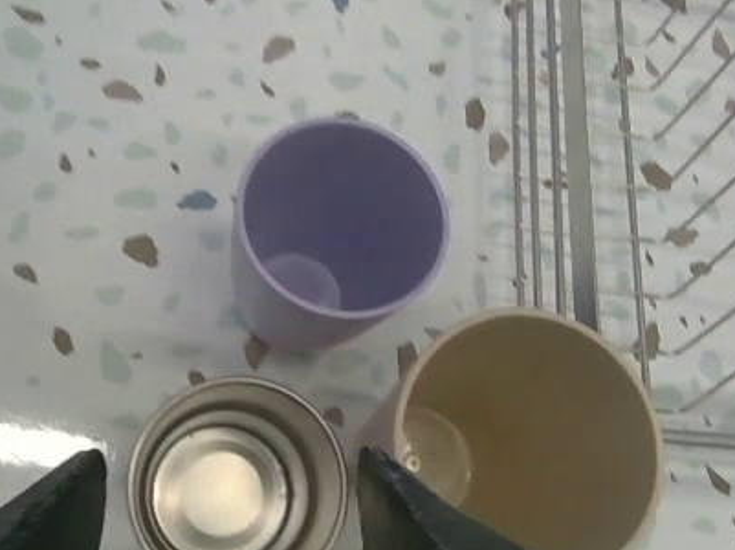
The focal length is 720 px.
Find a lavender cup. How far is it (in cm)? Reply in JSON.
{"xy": [340, 230], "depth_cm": 32.8}
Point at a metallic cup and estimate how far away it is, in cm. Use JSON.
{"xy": [237, 488], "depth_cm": 32.7}
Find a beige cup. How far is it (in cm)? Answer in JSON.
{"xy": [526, 437], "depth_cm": 28.7}
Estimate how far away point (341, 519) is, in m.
0.25
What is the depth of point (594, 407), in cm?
24.4
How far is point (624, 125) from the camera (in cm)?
41.6
